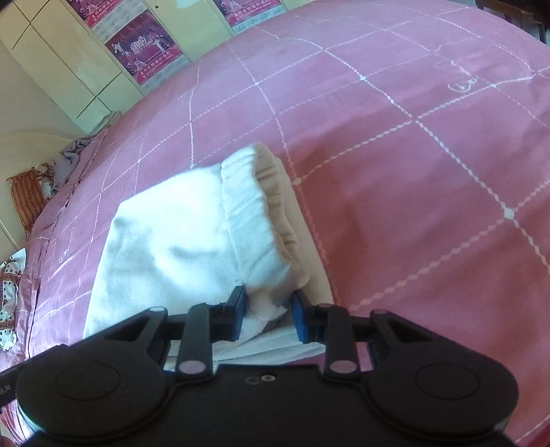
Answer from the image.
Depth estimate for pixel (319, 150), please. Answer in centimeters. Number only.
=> 26.6
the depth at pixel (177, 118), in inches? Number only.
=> 20.6
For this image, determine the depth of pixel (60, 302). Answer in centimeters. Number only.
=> 40.9
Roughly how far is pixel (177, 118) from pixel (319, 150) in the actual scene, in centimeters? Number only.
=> 41.1
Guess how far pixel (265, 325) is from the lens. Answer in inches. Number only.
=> 5.4
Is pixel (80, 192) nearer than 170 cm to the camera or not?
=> Yes
